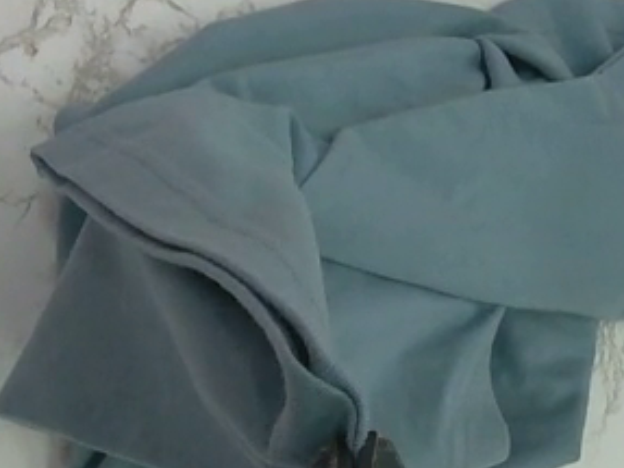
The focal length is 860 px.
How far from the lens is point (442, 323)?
342 mm

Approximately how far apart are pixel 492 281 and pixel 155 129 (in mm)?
169

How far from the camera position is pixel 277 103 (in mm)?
330

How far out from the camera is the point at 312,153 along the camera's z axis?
319 millimetres

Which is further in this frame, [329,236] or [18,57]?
[18,57]

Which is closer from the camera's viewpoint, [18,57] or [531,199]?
[18,57]

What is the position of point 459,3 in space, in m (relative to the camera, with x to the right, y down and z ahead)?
(0.078, -0.119, 0.461)

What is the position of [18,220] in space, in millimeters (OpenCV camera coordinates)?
(-108, -4, 324)

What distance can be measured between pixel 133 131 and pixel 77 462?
122mm

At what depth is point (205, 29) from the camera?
1.163 feet

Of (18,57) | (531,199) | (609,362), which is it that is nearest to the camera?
(18,57)

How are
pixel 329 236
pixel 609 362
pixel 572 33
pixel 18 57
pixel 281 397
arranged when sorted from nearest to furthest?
pixel 281 397 < pixel 329 236 < pixel 18 57 < pixel 609 362 < pixel 572 33

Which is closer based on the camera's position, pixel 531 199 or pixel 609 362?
pixel 531 199

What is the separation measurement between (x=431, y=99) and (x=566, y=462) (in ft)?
0.56

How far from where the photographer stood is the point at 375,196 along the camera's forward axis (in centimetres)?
32.9

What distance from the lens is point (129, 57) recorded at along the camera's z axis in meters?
0.36

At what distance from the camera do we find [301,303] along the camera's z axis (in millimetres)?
155

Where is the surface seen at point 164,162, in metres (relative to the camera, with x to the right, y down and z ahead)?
(-0.037, -0.018, 0.224)

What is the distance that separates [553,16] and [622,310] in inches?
6.59

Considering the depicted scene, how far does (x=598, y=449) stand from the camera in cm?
41.5

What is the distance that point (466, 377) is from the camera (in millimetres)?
337

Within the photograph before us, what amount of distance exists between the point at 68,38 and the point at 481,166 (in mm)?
173

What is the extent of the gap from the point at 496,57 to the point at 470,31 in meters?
0.03
